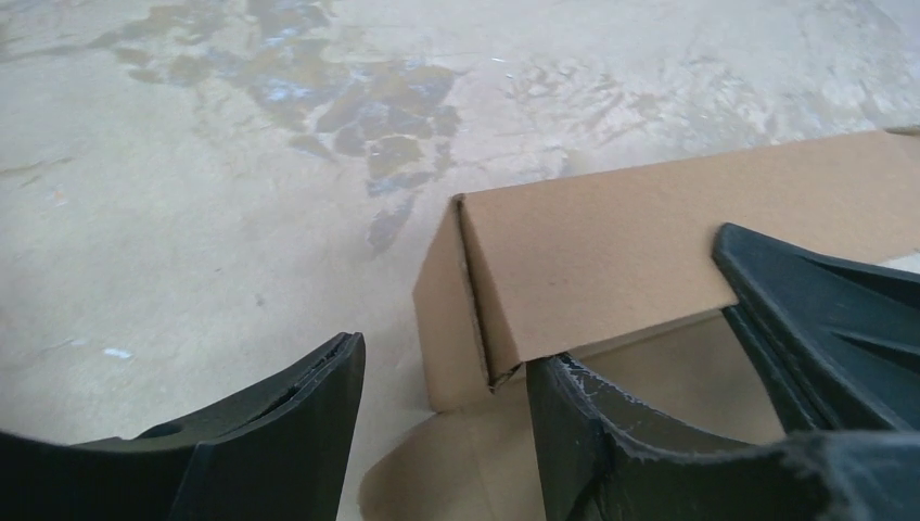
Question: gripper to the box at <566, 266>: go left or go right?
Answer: Pretty sure it's right.

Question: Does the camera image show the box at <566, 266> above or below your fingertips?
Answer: In the camera image, the box at <566, 266> is above the fingertips.

